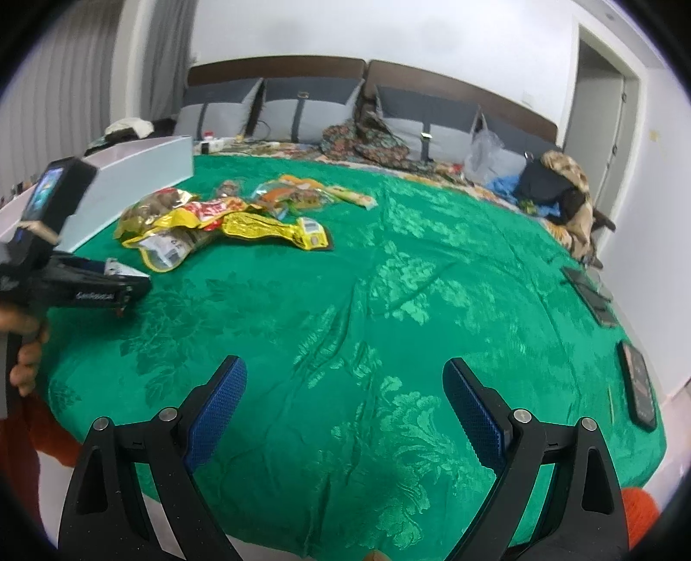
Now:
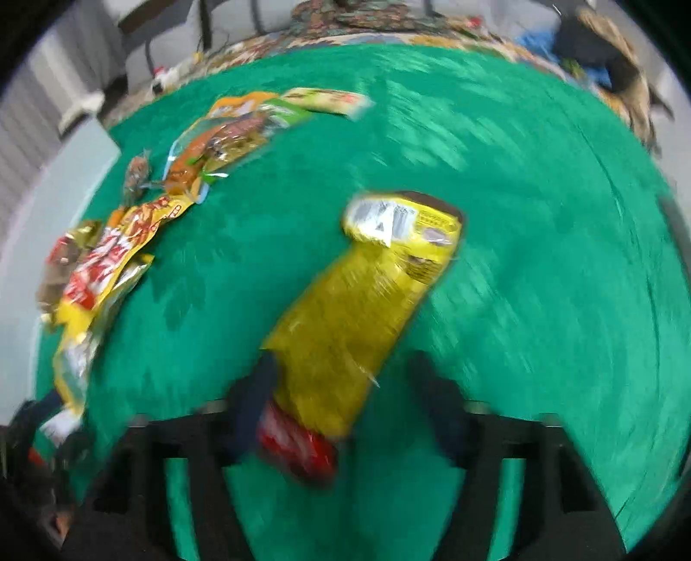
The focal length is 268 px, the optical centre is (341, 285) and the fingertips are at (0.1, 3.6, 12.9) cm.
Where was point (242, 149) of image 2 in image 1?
[310, 204]
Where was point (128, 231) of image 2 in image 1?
[227, 203]
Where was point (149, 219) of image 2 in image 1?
[246, 209]
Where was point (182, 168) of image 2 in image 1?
[271, 199]
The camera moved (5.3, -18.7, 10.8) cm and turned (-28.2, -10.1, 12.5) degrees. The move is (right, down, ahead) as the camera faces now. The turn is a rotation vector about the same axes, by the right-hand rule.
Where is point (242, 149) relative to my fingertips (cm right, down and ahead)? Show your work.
Same point in image 1: (310, 204)
Lens distortion: too large to triangulate
Estimated depth ~ 20.7 cm
Right of the camera ~ -9.0 cm
Down from the camera ~ -12.3 cm
Offset = (right, down, depth) - fingertips = (-9.0, -12.3, 20.7) - (0.1, 3.6, 12.9) = (-9.1, -15.9, 7.8) cm
If I closed now, would that point be between the fingertips? no
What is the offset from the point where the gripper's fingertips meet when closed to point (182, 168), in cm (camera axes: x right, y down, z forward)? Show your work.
Same point in image 1: (271, 199)
Lens distortion: too large to triangulate
Estimated depth ~ 20.8 cm
Right of the camera ~ -15.4 cm
Down from the camera ~ -11.5 cm
Offset = (right, down, depth) - fingertips = (-15.4, -11.5, 20.8) - (0.1, 3.6, 12.9) = (-15.5, -15.1, 7.9) cm
If I closed now, would that point be between the fingertips? no
